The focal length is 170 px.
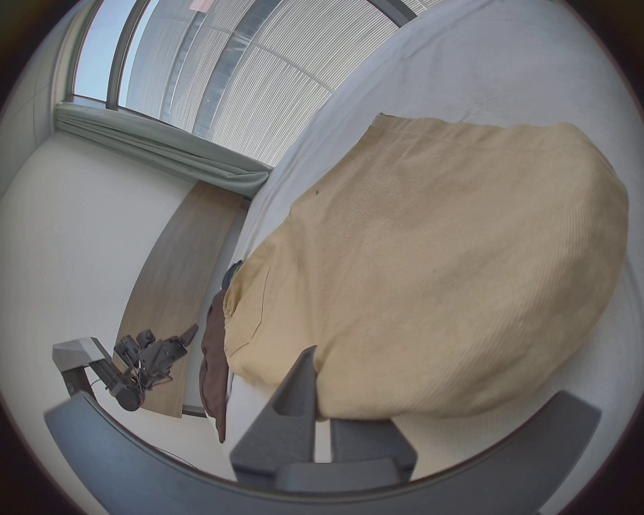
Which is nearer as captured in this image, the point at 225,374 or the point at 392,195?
the point at 392,195

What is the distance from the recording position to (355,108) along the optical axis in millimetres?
304

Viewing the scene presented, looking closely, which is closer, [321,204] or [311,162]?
[321,204]

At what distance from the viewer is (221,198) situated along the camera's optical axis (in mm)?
1169

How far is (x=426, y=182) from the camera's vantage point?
98 mm

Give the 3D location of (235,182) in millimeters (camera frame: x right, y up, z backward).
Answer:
(-610, 537, -1105)

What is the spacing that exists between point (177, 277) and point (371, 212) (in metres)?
1.07

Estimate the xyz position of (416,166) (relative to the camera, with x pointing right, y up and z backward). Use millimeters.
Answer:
(66, 63, -102)

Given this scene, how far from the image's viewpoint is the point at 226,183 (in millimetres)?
1090

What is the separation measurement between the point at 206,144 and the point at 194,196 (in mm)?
377

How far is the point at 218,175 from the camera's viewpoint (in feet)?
3.46

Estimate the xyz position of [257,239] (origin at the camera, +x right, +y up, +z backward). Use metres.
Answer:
(-0.203, 0.058, -0.540)

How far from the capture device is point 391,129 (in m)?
0.14

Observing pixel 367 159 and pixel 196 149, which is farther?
pixel 196 149

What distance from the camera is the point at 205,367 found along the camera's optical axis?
424 mm

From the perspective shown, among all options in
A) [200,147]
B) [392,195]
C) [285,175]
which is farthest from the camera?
[200,147]

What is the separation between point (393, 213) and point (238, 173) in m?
1.30

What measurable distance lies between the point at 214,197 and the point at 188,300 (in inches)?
30.24

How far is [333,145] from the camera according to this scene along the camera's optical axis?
1.008ft

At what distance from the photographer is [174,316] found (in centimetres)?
69.9

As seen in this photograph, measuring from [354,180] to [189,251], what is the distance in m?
1.10

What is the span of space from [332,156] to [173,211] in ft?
4.00

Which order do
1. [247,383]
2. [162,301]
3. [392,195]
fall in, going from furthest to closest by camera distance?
[162,301] → [247,383] → [392,195]
